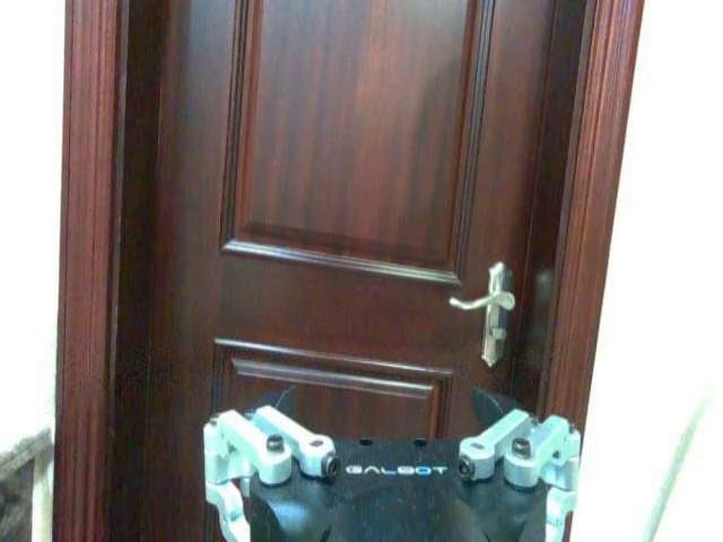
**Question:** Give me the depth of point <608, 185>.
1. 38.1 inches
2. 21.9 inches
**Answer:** 2

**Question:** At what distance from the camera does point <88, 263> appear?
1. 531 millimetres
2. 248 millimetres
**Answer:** 1

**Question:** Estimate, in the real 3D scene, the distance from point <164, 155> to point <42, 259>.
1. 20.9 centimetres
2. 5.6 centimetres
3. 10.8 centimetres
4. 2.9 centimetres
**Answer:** 1

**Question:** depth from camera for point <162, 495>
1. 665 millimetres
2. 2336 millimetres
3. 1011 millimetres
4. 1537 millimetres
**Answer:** 1

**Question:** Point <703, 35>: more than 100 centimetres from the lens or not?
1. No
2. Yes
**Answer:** 1

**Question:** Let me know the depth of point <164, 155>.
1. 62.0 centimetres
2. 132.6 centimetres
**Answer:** 1

